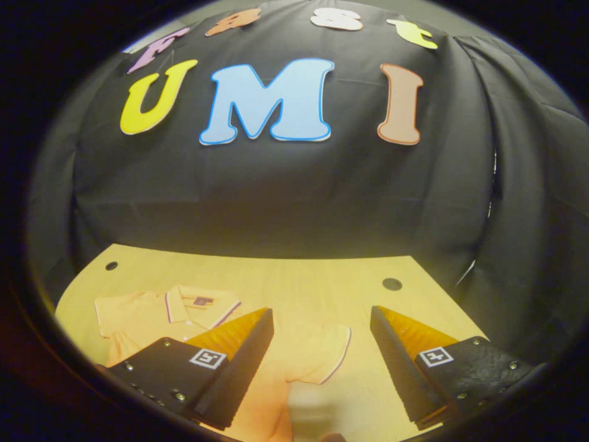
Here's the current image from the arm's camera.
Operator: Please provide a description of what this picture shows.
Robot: The picture shows a wide-angle view of a gripper with two jaws above a yellowish polo shirt on a pale table, with colourful letters displayed on a black backdrop behind it.
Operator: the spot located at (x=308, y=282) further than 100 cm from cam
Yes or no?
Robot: no
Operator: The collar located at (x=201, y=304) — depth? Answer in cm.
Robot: 34.7
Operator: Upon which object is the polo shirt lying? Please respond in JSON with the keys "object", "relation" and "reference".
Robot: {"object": "polo shirt", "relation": "on", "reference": "table"}
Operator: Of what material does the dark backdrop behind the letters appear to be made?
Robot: The dark backdrop appears to be made of fabric.
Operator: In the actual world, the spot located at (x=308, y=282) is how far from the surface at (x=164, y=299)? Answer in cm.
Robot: 34.3
